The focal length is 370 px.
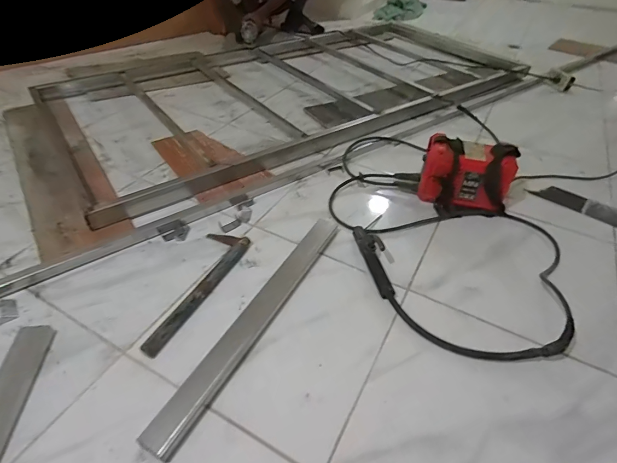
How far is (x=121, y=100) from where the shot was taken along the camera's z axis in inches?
58.42

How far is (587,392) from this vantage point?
2.110 ft

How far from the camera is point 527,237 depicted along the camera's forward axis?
36.23 inches

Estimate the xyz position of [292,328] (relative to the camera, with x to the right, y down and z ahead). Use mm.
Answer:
(-29, 183, 705)

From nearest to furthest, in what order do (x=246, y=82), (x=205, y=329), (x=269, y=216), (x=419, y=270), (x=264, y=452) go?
1. (x=264, y=452)
2. (x=205, y=329)
3. (x=419, y=270)
4. (x=269, y=216)
5. (x=246, y=82)

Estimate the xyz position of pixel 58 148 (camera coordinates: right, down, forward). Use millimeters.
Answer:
(-808, -267, 1202)

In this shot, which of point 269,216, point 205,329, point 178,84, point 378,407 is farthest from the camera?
point 178,84

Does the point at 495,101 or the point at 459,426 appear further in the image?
the point at 495,101

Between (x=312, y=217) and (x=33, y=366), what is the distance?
642mm

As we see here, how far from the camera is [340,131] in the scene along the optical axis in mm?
1301

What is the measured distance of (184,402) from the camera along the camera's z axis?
607 mm

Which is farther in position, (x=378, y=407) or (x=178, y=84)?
(x=178, y=84)

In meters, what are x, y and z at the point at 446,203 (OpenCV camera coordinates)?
(0.375, -0.077, 1.012)

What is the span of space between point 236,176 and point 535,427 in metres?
0.898

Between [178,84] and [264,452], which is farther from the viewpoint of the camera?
[178,84]

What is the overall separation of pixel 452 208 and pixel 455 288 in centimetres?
28.7

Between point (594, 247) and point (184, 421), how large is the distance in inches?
38.68

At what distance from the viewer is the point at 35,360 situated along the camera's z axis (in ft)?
2.162

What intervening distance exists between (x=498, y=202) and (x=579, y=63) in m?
1.879

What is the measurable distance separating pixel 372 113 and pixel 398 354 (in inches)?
38.24

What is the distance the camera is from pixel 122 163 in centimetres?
116.6

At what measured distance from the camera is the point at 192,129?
53.27 inches

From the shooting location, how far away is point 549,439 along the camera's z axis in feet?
1.974
